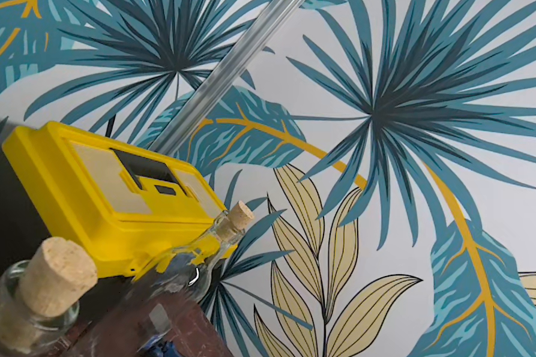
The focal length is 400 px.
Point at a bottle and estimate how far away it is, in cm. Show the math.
Position in the image: (174, 279)
Edges: (133, 280), (173, 320)
Span in pixels = √((173 - 133)² + (320 - 280)²) = 57 px
Actual span ≈ 5.5 cm
Depth = focal length × actual span / span in pixels = 400 × 5.5 / 57 = 38.6 cm
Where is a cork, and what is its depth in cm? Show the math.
Position in the image: (57, 277)
Edges: (33, 256), (77, 300)
Span in pixels = √((77 - 33)² + (300 - 256)²) = 62 px
Actual span ≈ 2.0 cm
Depth = focal length × actual span / span in pixels = 400 × 2.0 / 62 = 12.9 cm
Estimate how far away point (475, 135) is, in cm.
63.6
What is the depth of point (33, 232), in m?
0.394
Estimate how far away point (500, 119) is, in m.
0.623
